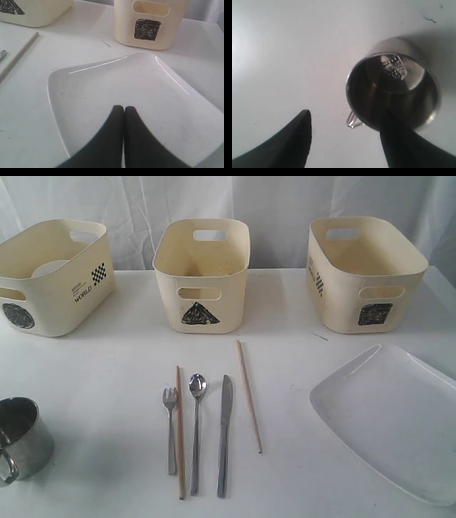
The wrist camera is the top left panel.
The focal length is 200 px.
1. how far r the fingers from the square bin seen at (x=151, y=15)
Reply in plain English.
Around 12.2 inches to the square bin seen at (x=151, y=15).
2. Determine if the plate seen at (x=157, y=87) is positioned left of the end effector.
no
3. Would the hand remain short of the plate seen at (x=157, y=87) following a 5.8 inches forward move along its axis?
yes
